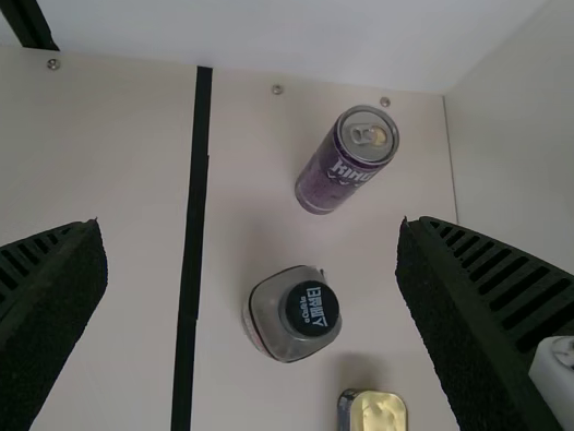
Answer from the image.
In this image, which is closer: point (428, 204) or point (189, 399)?
Options: point (428, 204) | point (189, 399)
point (189, 399)
In this image, which is closer: point (387, 153) or point (380, 268)?
Options: point (387, 153) | point (380, 268)
point (387, 153)
Depth estimate for point (494, 14), please.
Options: 42.8 centimetres | 13.6 centimetres | 24.2 centimetres
42.8 centimetres
How far off is point (347, 229) from whoever took this picture?
Options: 93.9 centimetres | 48.9 centimetres
48.9 centimetres
What depth would a depth sensor at the camera report for point (431, 420)?
Options: 45.2 centimetres | 5.6 centimetres | 11.3 centimetres | 22.6 centimetres
45.2 centimetres
